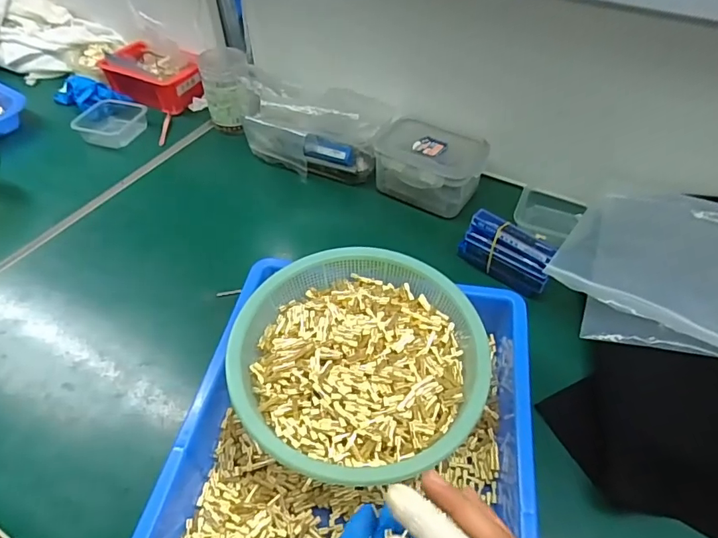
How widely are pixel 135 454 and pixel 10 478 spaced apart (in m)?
0.093

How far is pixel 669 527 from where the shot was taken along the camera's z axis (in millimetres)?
358

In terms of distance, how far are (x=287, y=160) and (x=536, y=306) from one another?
362 millimetres

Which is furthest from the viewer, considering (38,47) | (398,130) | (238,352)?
(38,47)

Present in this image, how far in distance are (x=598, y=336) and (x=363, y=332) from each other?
0.212m

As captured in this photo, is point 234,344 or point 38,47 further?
point 38,47

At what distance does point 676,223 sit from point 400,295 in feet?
0.954

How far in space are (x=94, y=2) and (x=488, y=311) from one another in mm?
891

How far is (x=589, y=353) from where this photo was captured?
1.477 feet

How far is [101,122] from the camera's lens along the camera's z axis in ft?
2.385

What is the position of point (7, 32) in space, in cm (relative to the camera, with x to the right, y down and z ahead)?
(-58.6, -39.4, 81.6)

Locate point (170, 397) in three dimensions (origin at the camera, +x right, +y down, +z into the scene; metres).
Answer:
(-0.165, 0.113, 0.428)

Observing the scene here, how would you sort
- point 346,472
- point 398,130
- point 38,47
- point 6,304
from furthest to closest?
point 38,47, point 398,130, point 6,304, point 346,472

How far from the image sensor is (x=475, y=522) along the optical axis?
0.830ft

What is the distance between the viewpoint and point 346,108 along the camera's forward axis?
60.4 cm

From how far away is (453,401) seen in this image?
35.4 cm

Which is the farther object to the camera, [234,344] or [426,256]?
[426,256]

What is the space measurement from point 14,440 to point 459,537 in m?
0.367

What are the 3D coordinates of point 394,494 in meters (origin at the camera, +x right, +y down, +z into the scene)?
(0.019, 0.117, 0.251)

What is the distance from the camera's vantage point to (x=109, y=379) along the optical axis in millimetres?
438

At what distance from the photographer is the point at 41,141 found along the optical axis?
0.707m

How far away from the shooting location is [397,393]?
0.337 meters

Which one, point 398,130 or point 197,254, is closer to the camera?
point 197,254
